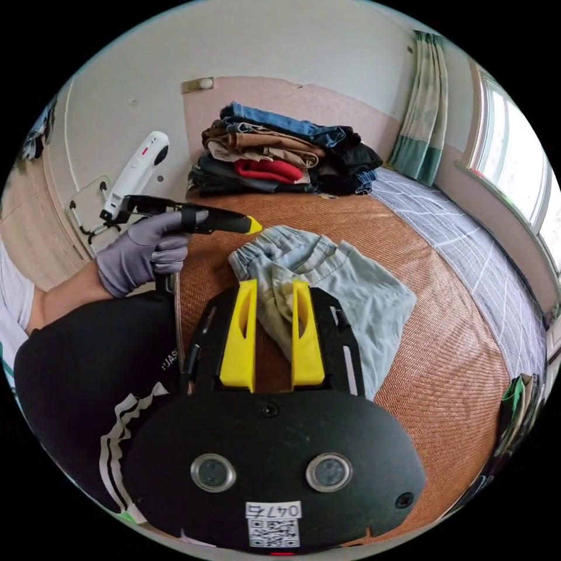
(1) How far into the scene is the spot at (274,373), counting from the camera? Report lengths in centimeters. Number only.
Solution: 21.9
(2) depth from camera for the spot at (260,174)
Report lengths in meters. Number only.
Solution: 0.476
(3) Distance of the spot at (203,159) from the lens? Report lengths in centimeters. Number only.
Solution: 42.0
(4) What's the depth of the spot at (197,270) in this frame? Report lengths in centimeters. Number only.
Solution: 33.7
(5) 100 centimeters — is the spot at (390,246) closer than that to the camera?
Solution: yes
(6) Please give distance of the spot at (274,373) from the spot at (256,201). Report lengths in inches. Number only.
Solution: 20.2
